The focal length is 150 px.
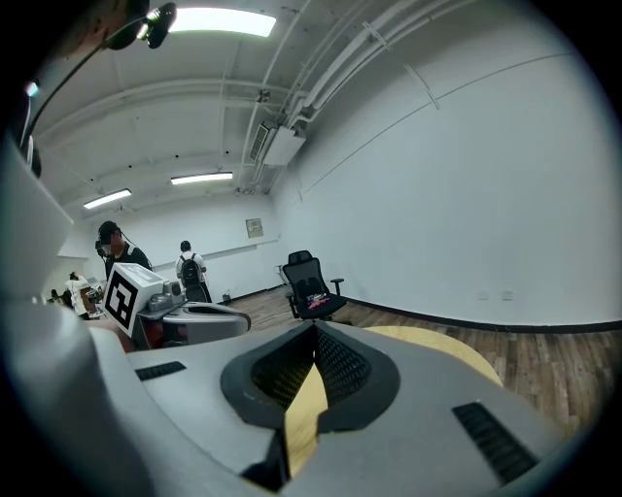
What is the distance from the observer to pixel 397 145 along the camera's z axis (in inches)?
47.41

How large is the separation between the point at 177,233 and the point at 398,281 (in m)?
4.96

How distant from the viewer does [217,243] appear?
3.64m

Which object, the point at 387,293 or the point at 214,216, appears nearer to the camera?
the point at 387,293

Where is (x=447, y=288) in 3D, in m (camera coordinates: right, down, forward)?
(1.292, 0.358, 1.109)

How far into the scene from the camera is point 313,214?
106.91 inches

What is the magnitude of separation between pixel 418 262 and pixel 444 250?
11.75 inches

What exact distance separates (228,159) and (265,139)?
1.31 metres

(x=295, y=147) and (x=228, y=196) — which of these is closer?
(x=295, y=147)

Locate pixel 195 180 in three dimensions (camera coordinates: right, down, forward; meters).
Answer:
(-2.248, -1.370, 2.189)

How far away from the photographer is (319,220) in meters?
2.62

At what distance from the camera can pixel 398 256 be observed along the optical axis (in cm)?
151.9

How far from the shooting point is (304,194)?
282.5 centimetres

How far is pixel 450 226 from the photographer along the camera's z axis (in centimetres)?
100.9

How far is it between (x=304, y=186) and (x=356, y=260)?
176.5cm

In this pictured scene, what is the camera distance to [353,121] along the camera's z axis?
4.978ft

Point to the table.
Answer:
(442, 348)

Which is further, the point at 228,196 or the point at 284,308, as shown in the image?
the point at 228,196
